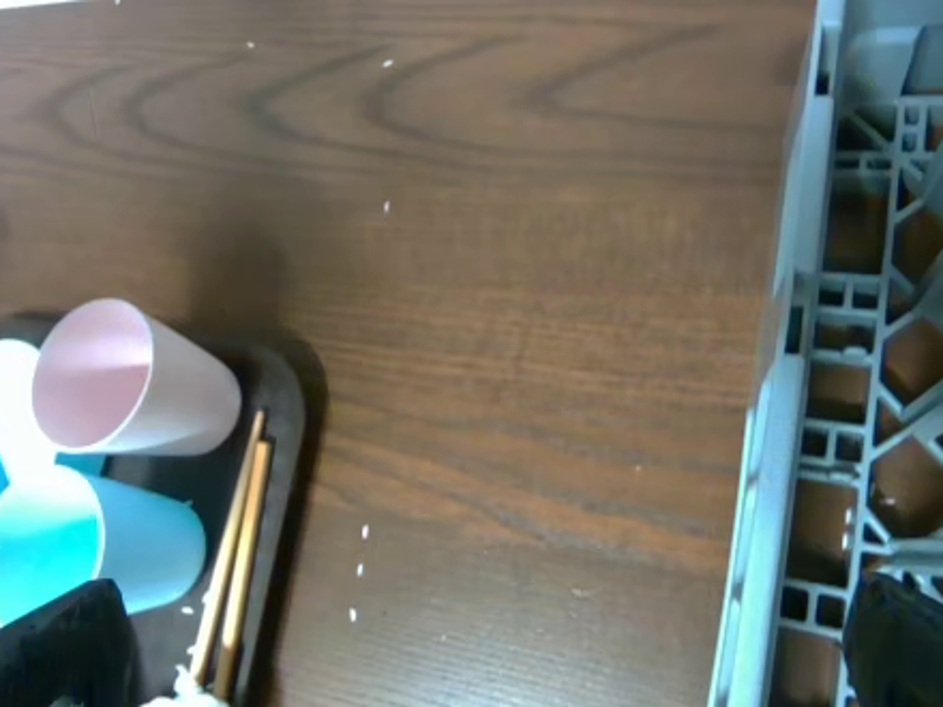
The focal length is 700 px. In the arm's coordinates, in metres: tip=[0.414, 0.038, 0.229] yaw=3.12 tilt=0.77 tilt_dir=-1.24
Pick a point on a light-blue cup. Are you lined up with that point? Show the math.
Light-blue cup: pixel (78, 528)
Spot straight below the gripper: (658, 603)
Offset right in the image ≈ -0.282 m
Offset up in the image ≈ 0.032 m
Image right, in the arm's axes = (cos(yaw), sin(yaw)) = (cos(3.12), sin(3.12)) = (-1.000, 0.022)
Image up, in the arm's axes = (-sin(yaw), cos(yaw)) = (-0.022, -1.000)
Move = offset right × image right + offset up × image up = -0.282 × (-1.000, 0.022) + 0.032 × (-0.022, -1.000) = (0.281, -0.038) m
Target = tip + move = (0.414, 0.038) + (0.281, -0.038) = (0.695, 0.000) m
Length of the move = √(0.281² + (-0.038)²) = 0.284 m
Lined up (within 0.02 m)? 0.284 ≥ 0.02, so no
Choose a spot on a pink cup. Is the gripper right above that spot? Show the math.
Pink cup: pixel (159, 384)
Spot straight below the gripper: (658, 603)
Offset right in the image ≈ -0.218 m
Offset up in the image ≈ 0.096 m
Image right, in the arm's axes = (cos(yaw), sin(yaw)) = (cos(3.12), sin(3.12)) = (-1.000, 0.022)
Image up, in the arm's axes = (-sin(yaw), cos(yaw)) = (-0.022, -1.000)
Move = offset right × image right + offset up × image up = -0.218 × (-1.000, 0.022) + 0.096 × (-0.022, -1.000) = (0.216, -0.101) m
Target = tip + move = (0.414, 0.038) + (0.216, -0.101) = (0.630, -0.063) m
Length of the move = √(0.216² + (-0.101)²) = 0.238 m
Lined up (within 0.02 m)? 0.238 ≥ 0.02, so no
